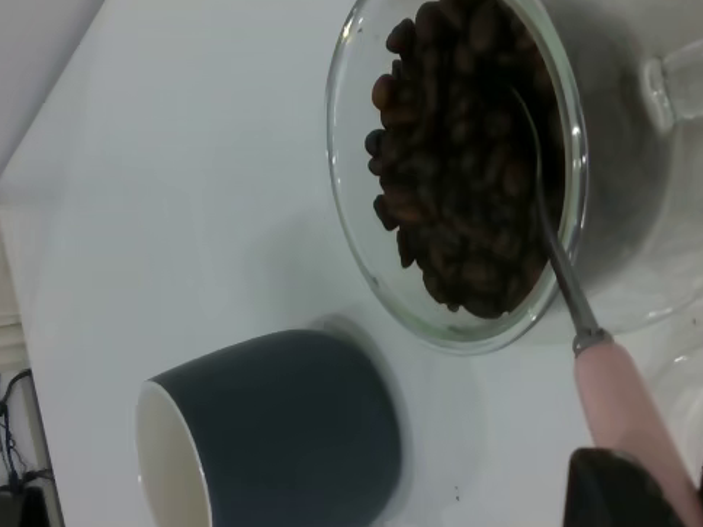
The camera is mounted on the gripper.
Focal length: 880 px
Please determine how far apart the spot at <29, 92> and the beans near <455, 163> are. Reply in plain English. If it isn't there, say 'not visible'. Best guess: 56.6cm.
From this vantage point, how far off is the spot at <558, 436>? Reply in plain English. Close to 28.9cm.
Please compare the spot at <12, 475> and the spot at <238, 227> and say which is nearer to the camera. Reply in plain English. The spot at <238, 227>, it seems.
